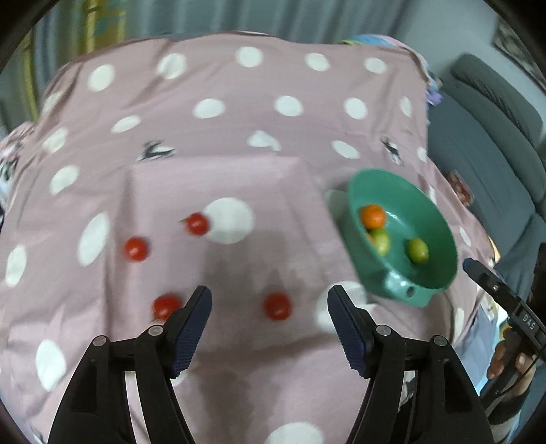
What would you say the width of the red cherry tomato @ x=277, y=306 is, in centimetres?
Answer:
2.8
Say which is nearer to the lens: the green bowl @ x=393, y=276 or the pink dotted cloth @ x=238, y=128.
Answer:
green bowl
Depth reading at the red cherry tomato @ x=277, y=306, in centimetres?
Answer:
20.1
